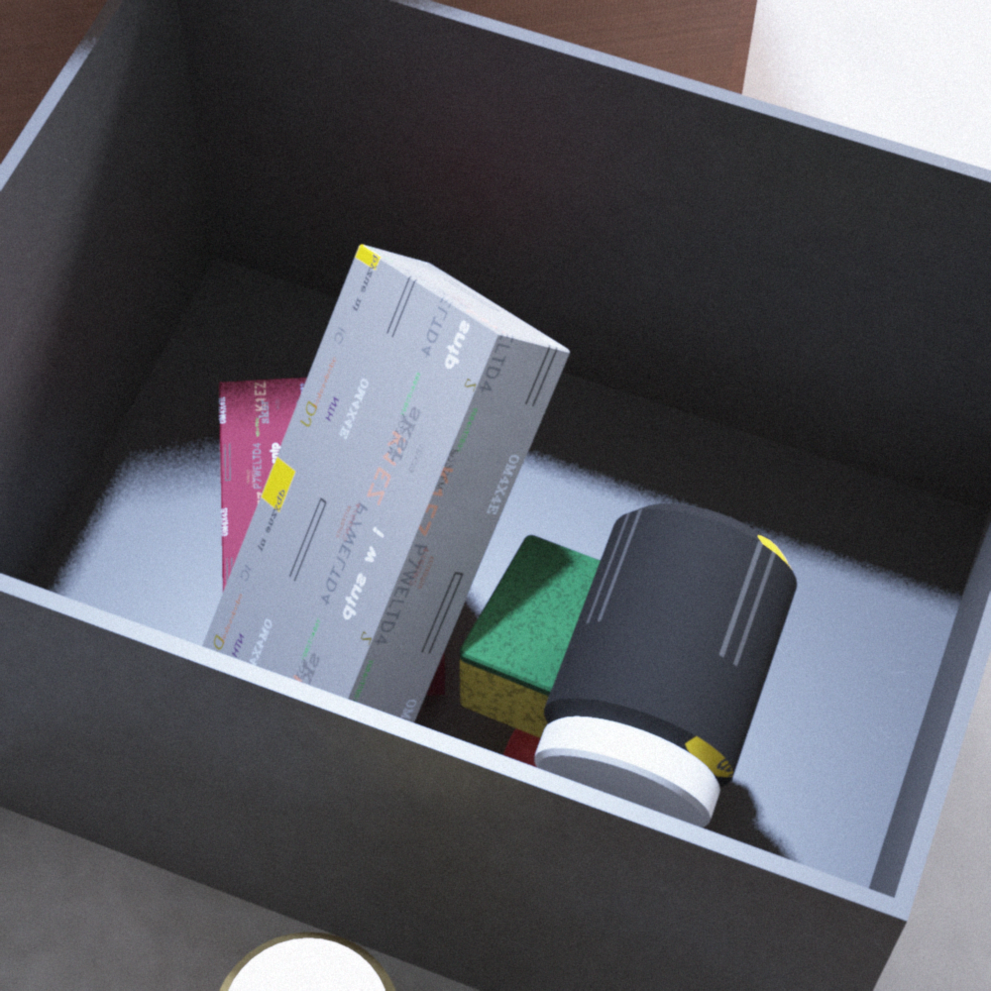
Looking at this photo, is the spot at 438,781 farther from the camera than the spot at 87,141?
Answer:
No
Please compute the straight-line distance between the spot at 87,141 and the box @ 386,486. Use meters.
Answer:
0.194 m
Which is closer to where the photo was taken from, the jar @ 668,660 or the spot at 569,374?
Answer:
The jar @ 668,660
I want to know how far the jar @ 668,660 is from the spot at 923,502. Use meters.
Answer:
0.281 m
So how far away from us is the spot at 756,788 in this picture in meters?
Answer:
0.951 m
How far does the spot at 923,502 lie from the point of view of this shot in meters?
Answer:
1.025 m
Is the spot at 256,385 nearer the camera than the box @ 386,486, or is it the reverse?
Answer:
The box @ 386,486
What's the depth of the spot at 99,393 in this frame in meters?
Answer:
1.001 m
